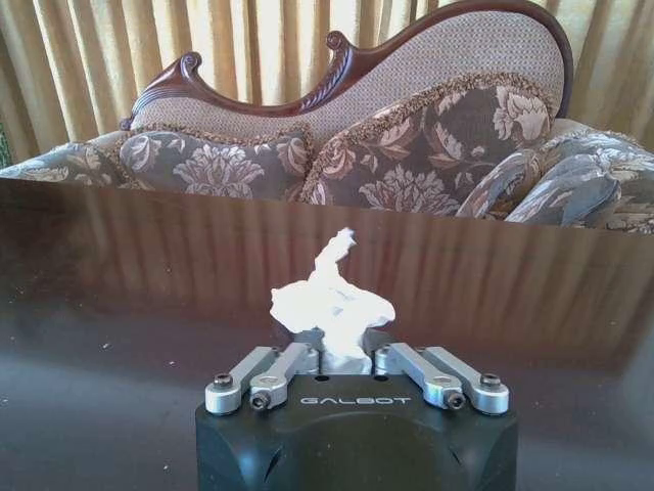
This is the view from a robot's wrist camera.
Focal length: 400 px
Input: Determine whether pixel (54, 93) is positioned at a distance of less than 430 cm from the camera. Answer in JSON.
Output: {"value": true}
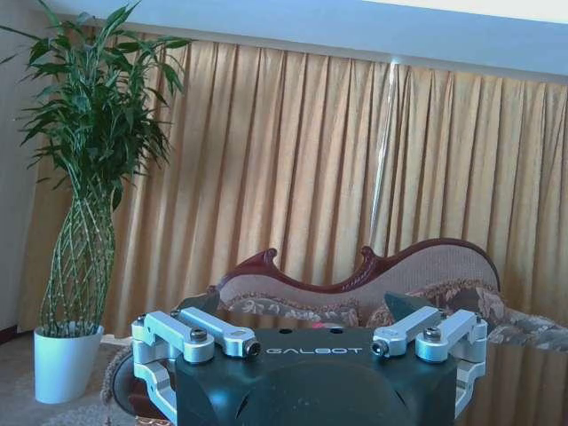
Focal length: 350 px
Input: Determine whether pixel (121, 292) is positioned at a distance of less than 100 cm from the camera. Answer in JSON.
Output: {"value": false}
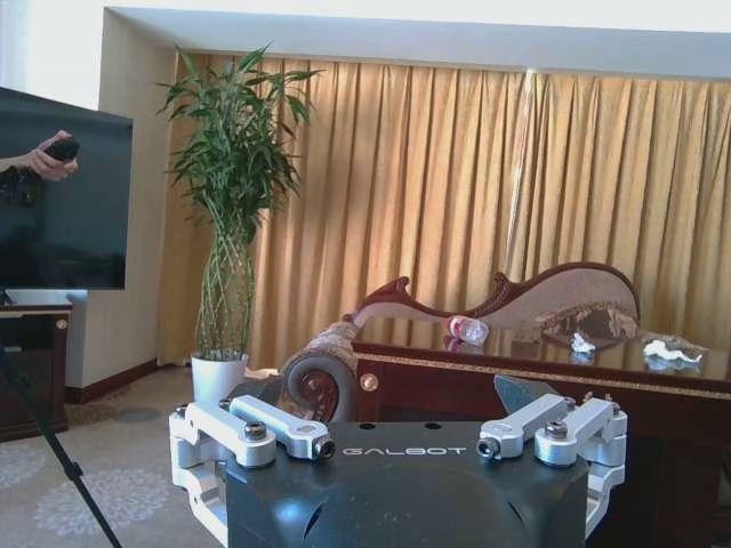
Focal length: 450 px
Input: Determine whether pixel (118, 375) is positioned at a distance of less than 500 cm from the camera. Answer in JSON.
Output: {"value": true}
